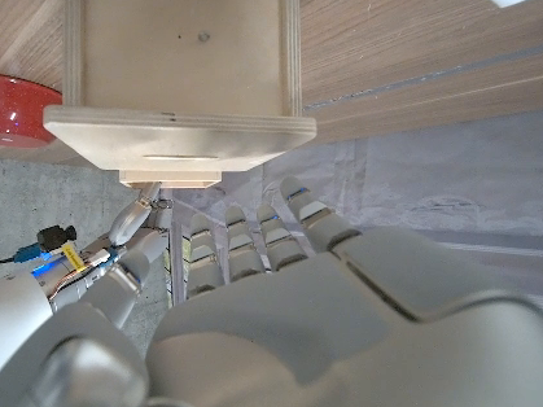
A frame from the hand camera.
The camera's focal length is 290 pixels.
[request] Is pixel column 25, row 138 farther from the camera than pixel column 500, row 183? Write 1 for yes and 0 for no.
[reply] 0
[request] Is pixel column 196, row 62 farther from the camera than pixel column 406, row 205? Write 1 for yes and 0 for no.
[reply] 0
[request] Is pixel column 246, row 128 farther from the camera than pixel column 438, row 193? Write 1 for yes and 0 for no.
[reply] 0
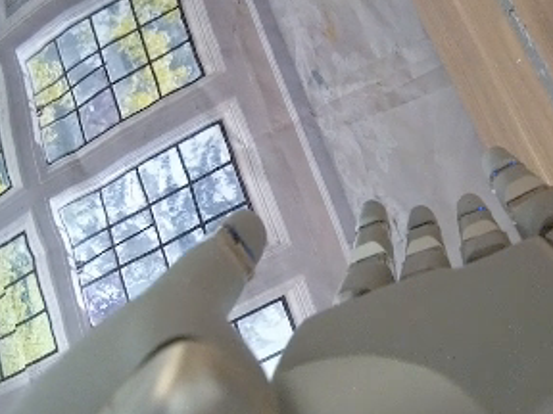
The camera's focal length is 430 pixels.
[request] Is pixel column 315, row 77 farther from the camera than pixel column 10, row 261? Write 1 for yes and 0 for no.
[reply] 0
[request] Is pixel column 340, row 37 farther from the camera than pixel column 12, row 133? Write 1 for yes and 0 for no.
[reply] 0
